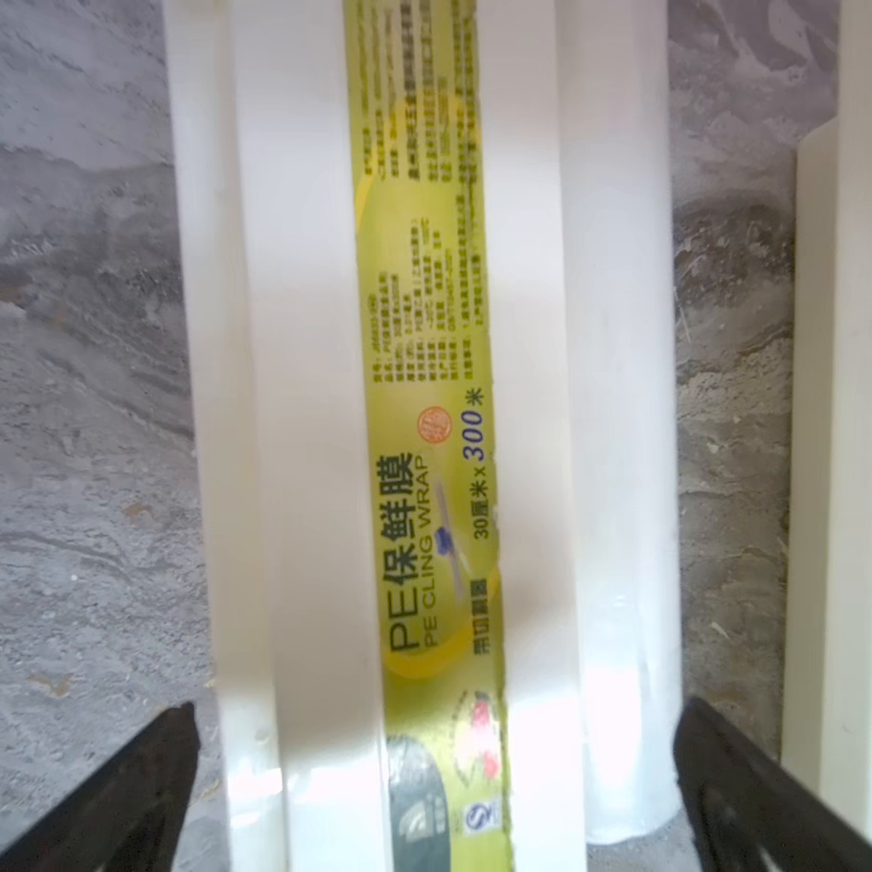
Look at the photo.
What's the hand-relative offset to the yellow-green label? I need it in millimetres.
left by 4, up by 100, forward by 42
